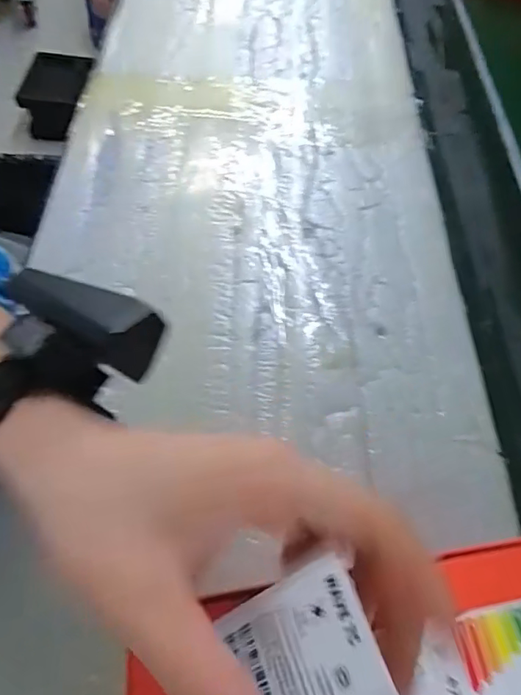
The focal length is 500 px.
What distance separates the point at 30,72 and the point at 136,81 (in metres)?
1.184

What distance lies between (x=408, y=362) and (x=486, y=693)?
184 mm

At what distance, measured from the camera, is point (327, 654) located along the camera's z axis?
0.482 feet

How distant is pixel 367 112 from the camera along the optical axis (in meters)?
0.451

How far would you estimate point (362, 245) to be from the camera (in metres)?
0.374

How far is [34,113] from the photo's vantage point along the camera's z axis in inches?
56.31

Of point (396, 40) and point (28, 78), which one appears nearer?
point (396, 40)

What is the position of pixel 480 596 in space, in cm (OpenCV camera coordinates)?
(9.1, 10.2, 20.2)

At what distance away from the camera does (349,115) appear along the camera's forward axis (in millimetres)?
449

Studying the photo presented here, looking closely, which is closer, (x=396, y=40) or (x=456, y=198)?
(x=456, y=198)

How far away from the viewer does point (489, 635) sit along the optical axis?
19.4 centimetres

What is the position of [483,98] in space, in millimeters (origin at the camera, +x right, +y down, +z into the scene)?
(217, -243, 466)

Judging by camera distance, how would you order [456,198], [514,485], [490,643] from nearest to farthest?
[490,643] < [514,485] < [456,198]

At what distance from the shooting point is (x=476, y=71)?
494 mm

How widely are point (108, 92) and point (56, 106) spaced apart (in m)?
1.101

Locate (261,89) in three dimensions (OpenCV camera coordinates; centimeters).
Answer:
(0.2, -24.6, 47.3)

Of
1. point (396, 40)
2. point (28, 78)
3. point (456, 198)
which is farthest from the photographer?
point (28, 78)

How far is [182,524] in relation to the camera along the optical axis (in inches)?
6.27

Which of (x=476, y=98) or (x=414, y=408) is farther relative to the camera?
(x=476, y=98)

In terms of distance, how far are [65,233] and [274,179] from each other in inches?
6.53

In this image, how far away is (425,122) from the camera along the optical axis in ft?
1.461

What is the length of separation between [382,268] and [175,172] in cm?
18.7

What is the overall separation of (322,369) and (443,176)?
224 mm
